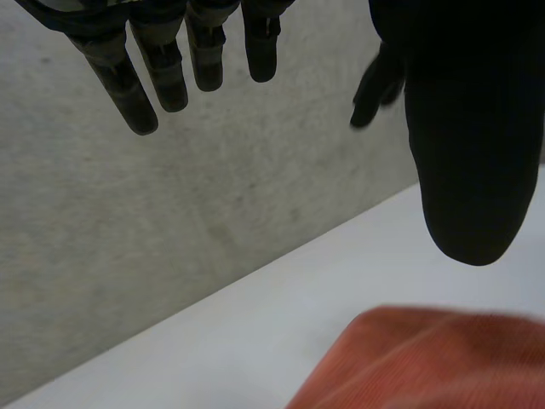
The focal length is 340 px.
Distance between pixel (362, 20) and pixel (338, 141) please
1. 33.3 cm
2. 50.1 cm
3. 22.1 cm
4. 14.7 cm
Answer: 1
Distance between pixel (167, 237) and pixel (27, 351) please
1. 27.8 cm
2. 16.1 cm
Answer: 1
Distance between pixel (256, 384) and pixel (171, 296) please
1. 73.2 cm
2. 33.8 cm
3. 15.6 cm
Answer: 2
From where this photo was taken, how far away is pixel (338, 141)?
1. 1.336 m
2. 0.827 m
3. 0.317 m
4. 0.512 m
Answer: 2
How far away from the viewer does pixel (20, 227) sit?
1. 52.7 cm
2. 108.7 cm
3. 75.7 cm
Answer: 1
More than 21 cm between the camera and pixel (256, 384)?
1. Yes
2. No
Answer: 1
